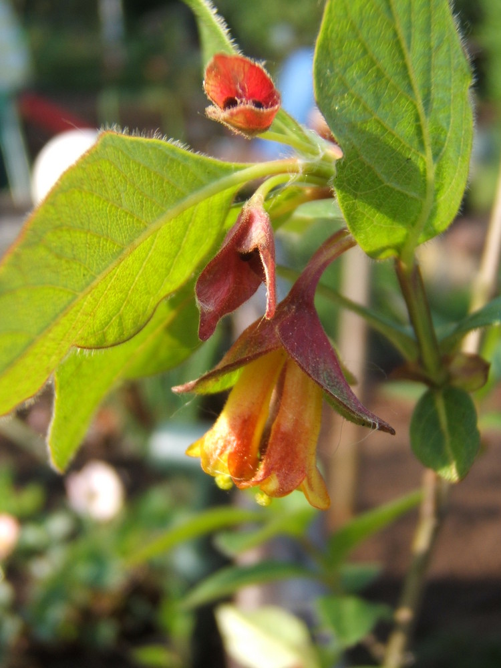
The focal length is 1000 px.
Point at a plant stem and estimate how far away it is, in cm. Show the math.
Position in the image: (421, 319)
Edges: (401, 260), (439, 385)
Span in pixels = √((439 − 401)² + (385 − 260)²) = 131 px
True span ≈ 1.2 cm
Depth = focal length × true span / span in pixels = 1000 × 1.2 / 131 = 9.2 cm
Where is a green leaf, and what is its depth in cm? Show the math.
Position in the image: (117, 369)
Edges: (48, 436), (194, 304)
Span in pixels = √((194 − 48)² + (436 − 304)²) = 197 px
True span ≈ 1.8 cm
Depth = focal length × true span / span in pixels = 1000 × 1.8 / 197 = 9.1 cm
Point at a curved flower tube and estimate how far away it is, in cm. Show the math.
Position in the image: (279, 396)
Edges: (251, 486), (335, 234)
Span in pixels = √((335 − 251)² + (486 − 234)²) = 266 px
True span ≈ 2.1 cm
Depth = focal length × true span / span in pixels = 1000 × 2.1 / 266 = 7.9 cm
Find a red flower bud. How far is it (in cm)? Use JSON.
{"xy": [240, 94], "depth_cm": 7.7}
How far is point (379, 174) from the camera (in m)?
0.080
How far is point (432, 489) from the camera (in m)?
0.107
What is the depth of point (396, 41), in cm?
7.6
